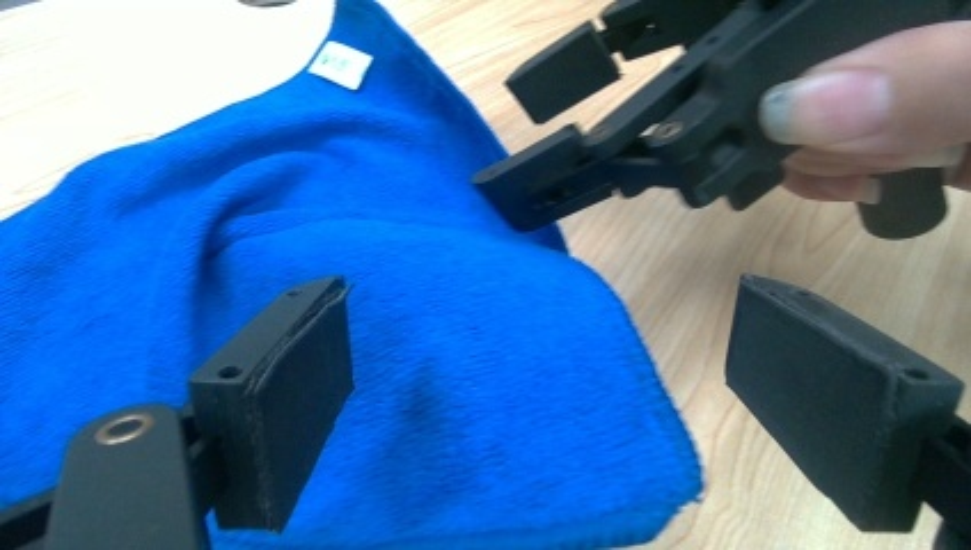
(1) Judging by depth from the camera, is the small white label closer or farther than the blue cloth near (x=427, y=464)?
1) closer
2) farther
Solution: 2
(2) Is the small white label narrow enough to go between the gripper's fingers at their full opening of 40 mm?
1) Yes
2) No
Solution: 1
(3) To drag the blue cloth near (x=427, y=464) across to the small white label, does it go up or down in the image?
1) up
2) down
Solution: 1
